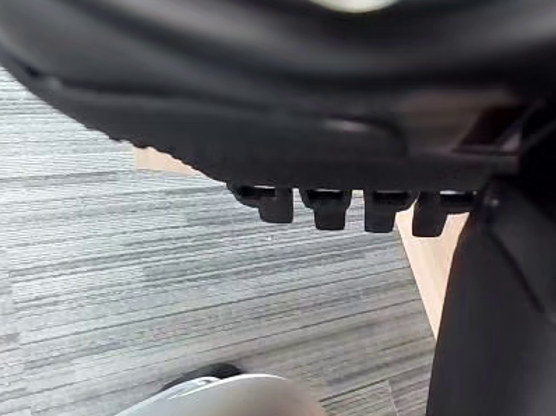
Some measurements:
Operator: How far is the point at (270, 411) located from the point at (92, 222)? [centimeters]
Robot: Around 59.1 cm.
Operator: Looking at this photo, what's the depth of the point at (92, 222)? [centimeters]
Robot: Around 67.9 cm.
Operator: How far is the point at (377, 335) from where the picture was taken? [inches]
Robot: Around 26.9 in.
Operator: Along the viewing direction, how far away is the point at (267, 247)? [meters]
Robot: Around 0.713 m.
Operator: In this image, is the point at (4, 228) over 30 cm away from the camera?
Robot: Yes.
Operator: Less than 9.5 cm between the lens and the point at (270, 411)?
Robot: No.
